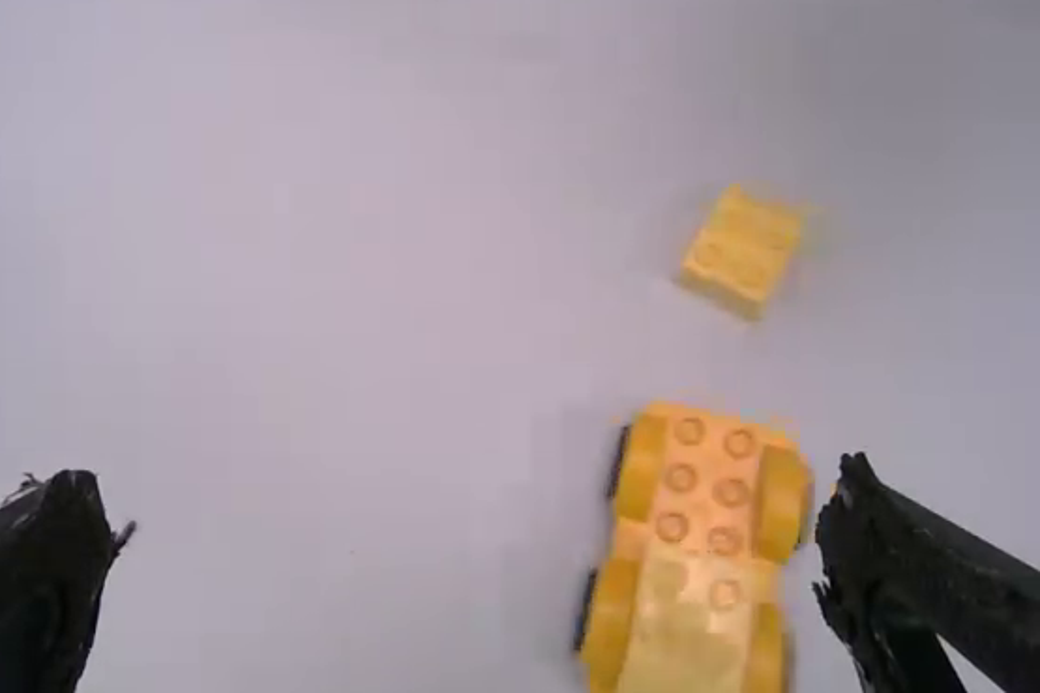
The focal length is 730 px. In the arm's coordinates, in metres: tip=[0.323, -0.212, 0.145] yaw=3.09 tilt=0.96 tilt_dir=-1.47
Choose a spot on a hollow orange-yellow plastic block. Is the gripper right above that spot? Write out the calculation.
Hollow orange-yellow plastic block: pixel (737, 257)
Where the gripper would land: (570, 587)
Error right in the picture: about 0.072 m
Error up in the picture: about 0.108 m
Picture right, in the arm's axes = (cos(yaw), sin(yaw)) = (cos(3.09), sin(3.09)) = (-0.999, 0.052)
Picture up, in the arm's axes = (-sin(yaw), cos(yaw)) = (-0.052, -0.999)
Move = error right * picture right + error up * picture up = 0.072 * (-0.999, 0.052) + 0.108 * (-0.052, -0.999) = (-0.078, -0.104) m
New position = tip + move = (0.323, -0.212) + (-0.078, -0.104) = (0.245, -0.316) m
Length of the move = sqrt((-0.078)^2 + (-0.104)^2) = 0.130 m
Lined up (within 0.02 m)? 0.130 >= 0.02, so no
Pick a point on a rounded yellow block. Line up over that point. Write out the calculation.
Rounded yellow block: pixel (641, 463)
Where the gripper would land: (570, 587)
Error right in the picture: about 0.028 m
Error up in the picture: about 0.035 m
Picture right, in the arm's axes = (cos(yaw), sin(yaw)) = (cos(3.09), sin(3.09)) = (-0.999, 0.052)
Picture up, in the arm's axes = (-sin(yaw), cos(yaw)) = (-0.052, -0.999)
Move = error right * picture right + error up * picture up = 0.028 * (-0.999, 0.052) + 0.035 * (-0.052, -0.999) = (-0.030, -0.034) m
New position = tip + move = (0.323, -0.212) + (-0.030, -0.034) = (0.293, -0.246) m
Length of the move = sqrt((-0.030)^2 + (-0.034)^2) = 0.045 m
Already lined up (within 0.02 m)? 0.045 >= 0.02, so no
